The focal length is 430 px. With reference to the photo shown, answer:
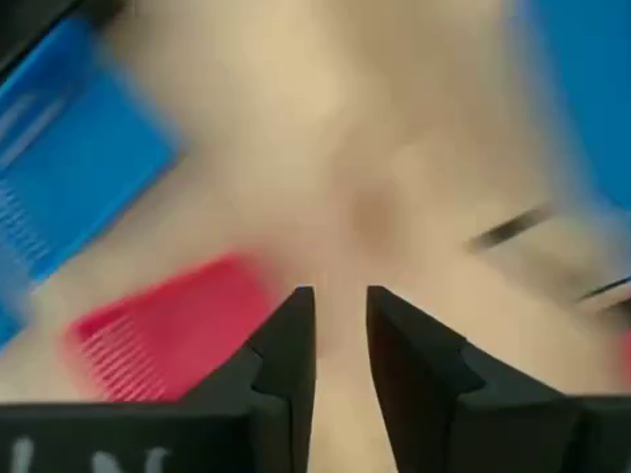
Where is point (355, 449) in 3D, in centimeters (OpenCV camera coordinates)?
(3.1, 16.6, 33.5)

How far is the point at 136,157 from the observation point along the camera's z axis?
1.051 feet

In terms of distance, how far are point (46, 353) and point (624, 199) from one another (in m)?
0.464

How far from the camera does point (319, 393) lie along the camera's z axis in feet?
1.098

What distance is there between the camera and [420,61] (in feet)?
0.990

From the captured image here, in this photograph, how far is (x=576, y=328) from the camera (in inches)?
12.09

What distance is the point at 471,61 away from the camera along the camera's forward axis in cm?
29.8

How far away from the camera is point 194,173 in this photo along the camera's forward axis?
331 mm

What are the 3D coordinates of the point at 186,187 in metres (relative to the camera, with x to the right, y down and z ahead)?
(-0.101, -0.038, 0.333)

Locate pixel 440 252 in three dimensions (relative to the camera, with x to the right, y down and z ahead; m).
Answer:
(0.090, 0.012, 0.314)

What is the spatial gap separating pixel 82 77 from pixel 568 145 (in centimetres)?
34.8

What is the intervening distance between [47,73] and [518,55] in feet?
1.050

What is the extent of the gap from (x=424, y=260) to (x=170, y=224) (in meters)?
0.197

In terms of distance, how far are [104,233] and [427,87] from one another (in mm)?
272

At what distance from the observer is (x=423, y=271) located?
12.46 inches

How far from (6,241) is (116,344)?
0.115m

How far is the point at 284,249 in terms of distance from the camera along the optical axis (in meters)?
0.328

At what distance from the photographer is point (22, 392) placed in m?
0.371
